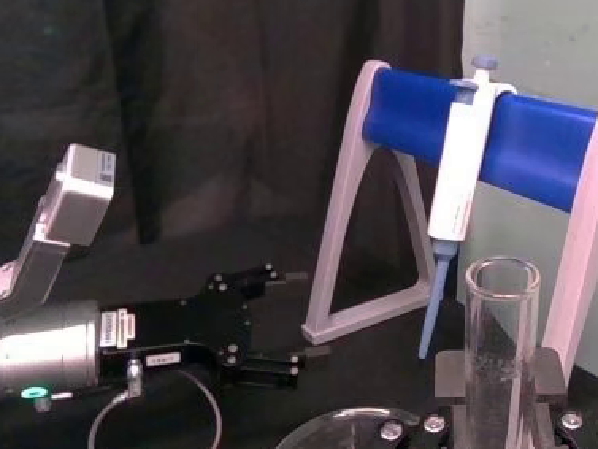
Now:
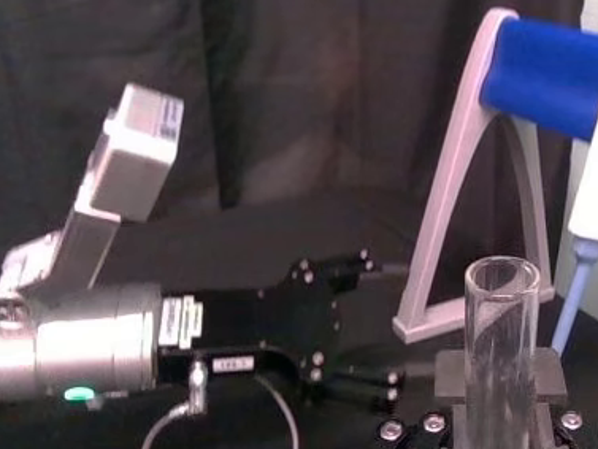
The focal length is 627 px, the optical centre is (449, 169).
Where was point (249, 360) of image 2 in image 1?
[176, 356]
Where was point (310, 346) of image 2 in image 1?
[226, 339]
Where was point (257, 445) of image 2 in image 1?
[185, 434]
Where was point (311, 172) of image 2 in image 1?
[225, 205]
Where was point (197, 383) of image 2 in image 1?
[134, 374]
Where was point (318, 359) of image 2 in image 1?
[233, 348]
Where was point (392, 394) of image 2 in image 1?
[294, 371]
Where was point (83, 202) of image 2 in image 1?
[39, 233]
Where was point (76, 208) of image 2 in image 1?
[35, 238]
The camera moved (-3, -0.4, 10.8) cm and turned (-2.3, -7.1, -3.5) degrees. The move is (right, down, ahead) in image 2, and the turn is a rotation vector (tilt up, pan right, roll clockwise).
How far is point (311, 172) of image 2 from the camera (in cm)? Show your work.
In image 1: (225, 205)
Lens distortion: small
Without the rotation = (225, 205) rotated by (2.3, 7.1, 3.5) degrees = (309, 168)
Parallax in y = 168 − 172 = -4 px, too small to triangulate
Depth by eye ≈ 83.7 cm
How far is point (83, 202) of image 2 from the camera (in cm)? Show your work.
In image 1: (39, 233)
Lens distortion: small
Without the rotation = (39, 233) rotated by (2.3, 7.1, 3.5) degrees = (141, 183)
Parallax in x = 141 − 83 = 58 px
Pixels from centre = 141 − 449 = -308 px
Depth = (focal length × move right − pixels from centre × move ahead) ÷ parallax = (627 × (-3) − (-308) × 10.8) ÷ 58 = (-1881 − (-3326.4)) ÷ 58 = 1445.4 ÷ 58 = 24.9 cm
